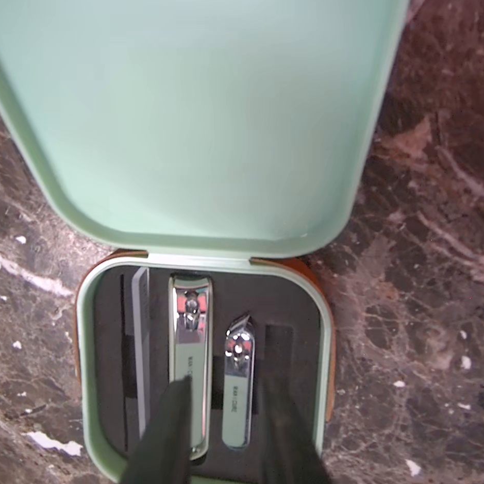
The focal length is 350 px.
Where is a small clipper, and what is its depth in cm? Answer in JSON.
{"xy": [238, 380], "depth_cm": 15.0}
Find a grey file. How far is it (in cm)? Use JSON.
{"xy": [140, 337], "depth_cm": 15.1}
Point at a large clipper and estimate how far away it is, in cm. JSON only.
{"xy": [189, 337], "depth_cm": 14.7}
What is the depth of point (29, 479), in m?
0.19
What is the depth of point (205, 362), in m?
0.15
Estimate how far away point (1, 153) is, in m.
0.16
